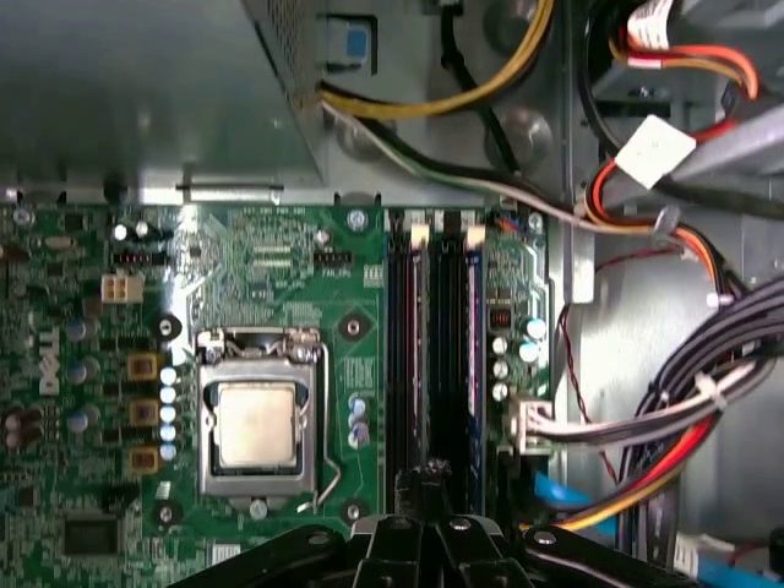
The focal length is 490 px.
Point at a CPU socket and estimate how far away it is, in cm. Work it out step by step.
Position in the image: (257, 373)
Edges: (258, 328), (258, 496)
Size in pixels = 496 − 328 = 168 px
Real size ≈ 6.6 cm
Distance = focal length × real size ÷ size in pixels = 490 × 6.6 ÷ 168 = 19.2 cm
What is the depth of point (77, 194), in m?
0.201
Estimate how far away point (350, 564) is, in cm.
9.3
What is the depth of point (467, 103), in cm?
16.2
